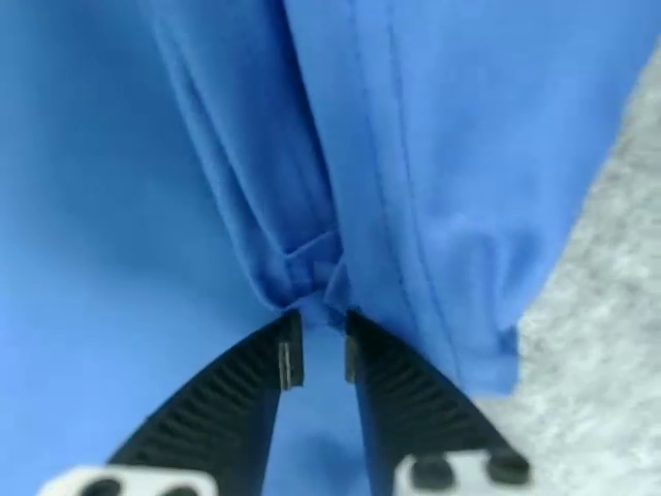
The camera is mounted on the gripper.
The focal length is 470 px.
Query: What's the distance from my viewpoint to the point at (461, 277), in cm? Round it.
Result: 12 centimetres
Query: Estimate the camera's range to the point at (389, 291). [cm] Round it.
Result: 12 centimetres
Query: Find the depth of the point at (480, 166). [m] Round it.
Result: 0.11 metres
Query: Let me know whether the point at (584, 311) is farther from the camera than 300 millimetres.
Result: no
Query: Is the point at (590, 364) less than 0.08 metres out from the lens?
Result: no
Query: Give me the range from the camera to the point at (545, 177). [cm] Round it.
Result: 11 centimetres
